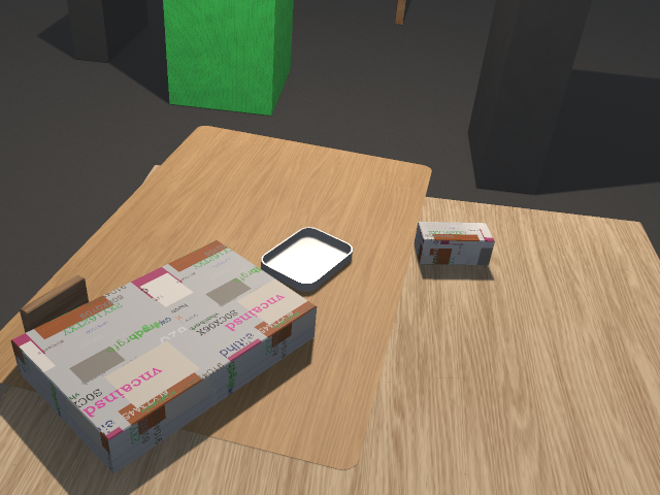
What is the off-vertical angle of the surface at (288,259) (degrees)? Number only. 90
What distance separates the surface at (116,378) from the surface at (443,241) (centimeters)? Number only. 33
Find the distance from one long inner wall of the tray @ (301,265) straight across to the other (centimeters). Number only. 6
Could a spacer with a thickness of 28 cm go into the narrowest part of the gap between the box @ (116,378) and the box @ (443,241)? No
